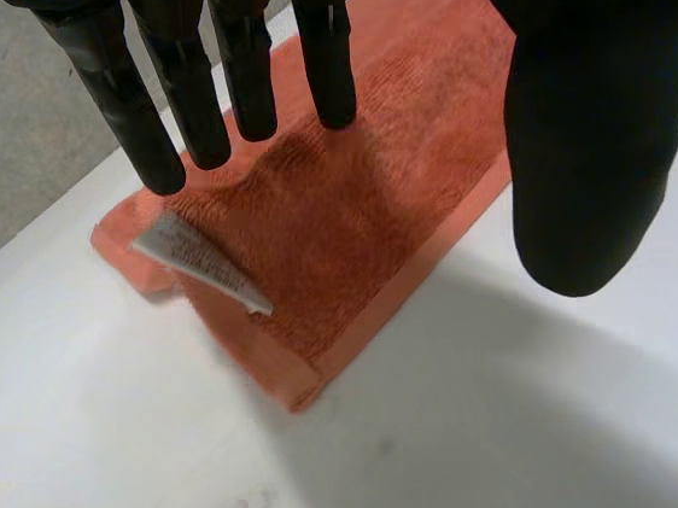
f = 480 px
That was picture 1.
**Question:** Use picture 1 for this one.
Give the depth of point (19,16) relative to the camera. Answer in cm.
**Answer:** around 49.4 centimetres

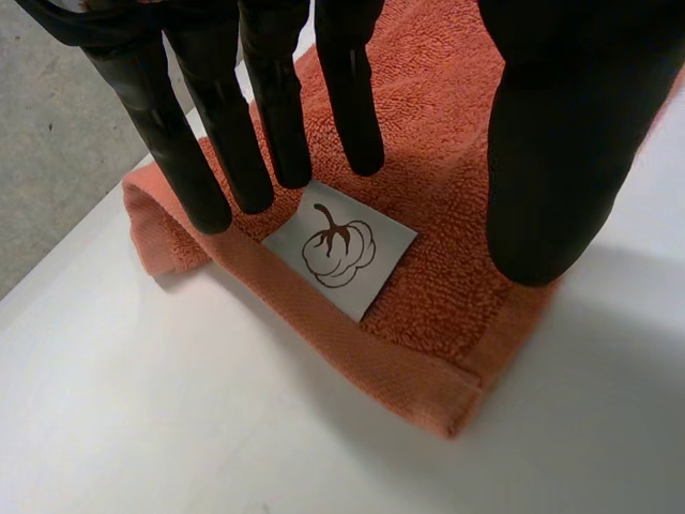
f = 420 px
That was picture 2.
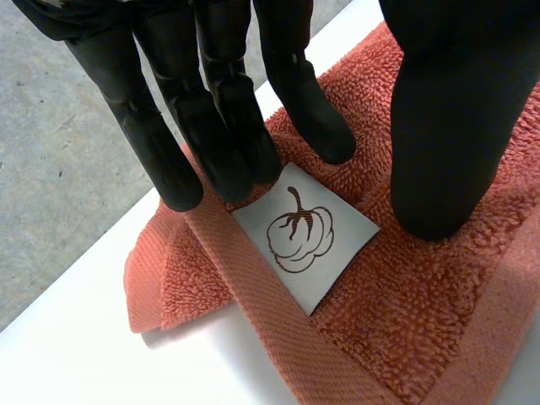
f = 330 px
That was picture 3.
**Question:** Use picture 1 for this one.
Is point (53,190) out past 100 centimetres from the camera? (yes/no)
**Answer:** no

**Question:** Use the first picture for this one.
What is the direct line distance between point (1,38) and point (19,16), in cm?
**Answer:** around 3.0 centimetres

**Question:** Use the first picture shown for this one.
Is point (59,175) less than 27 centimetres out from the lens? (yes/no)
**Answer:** no

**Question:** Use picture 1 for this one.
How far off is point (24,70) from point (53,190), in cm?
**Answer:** around 13.7 centimetres

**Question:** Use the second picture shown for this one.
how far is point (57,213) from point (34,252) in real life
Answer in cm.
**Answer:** around 5.6 centimetres

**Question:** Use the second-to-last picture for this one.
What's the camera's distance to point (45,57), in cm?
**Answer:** around 47.9 centimetres

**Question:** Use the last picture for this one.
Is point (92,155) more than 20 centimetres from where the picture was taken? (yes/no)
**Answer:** yes

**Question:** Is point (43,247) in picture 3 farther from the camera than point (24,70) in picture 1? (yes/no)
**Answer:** no

